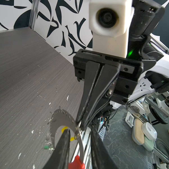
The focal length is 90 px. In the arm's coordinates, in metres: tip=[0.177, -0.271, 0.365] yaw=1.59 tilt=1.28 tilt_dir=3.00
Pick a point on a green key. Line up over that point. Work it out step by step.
Green key: at (46, 146)
Spot straight below the gripper: (29, 167)
Gap right in the picture ~ 0.043 m
Gap up in the picture ~ 0.058 m
Picture right, in the arm's axes = (cos(yaw), sin(yaw)) = (cos(1.59), sin(1.59)) = (-0.019, 1.000)
Picture up, in the arm's axes = (-sin(yaw), cos(yaw)) = (-1.000, -0.019)
Move = gap right * picture right + gap up * picture up = 0.043 * (-0.019, 1.000) + 0.058 * (-1.000, -0.019) = (-0.059, 0.042) m
New position = tip + move = (0.177, -0.271) + (-0.059, 0.042) = (0.118, -0.229) m
Length of the move = sqrt((-0.059)**2 + 0.042**2) = 0.072 m
Lined up before the move (within 0.02 m)? 0.072 >= 0.02, so no
